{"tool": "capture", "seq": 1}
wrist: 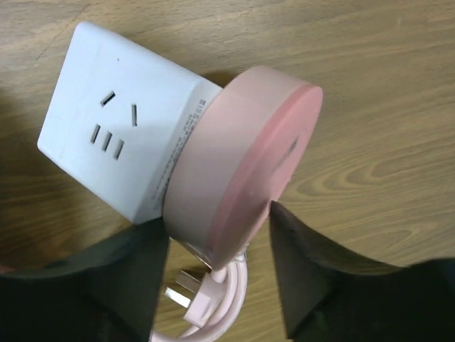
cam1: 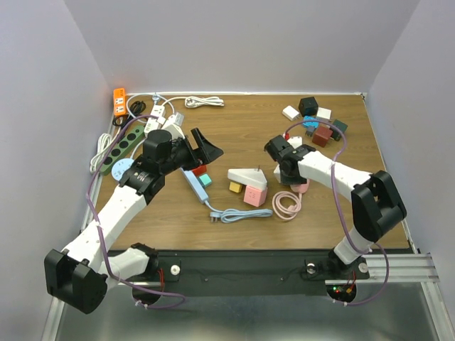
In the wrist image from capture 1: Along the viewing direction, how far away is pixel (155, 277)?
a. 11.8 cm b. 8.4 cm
a
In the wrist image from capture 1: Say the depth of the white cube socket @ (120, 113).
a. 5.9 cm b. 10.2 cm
b
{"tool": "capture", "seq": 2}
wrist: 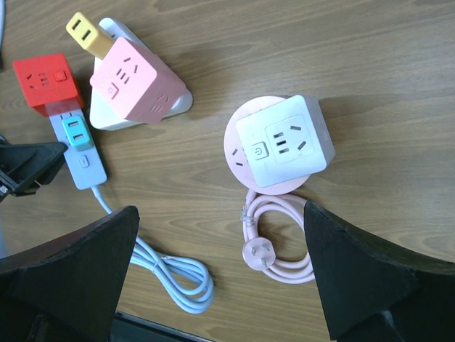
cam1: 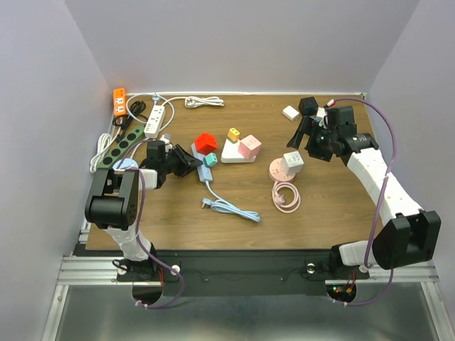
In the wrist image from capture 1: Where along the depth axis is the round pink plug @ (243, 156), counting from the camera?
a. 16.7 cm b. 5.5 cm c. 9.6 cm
c
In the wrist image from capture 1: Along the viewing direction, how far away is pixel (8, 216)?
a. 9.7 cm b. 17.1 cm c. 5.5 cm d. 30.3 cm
b
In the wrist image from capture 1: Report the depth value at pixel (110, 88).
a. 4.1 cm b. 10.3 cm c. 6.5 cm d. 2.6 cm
b
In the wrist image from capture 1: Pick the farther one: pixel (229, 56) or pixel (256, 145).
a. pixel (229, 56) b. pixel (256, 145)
a
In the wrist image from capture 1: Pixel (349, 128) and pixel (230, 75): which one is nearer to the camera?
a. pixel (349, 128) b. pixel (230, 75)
b
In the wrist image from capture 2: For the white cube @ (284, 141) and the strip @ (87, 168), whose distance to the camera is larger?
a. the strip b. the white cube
a
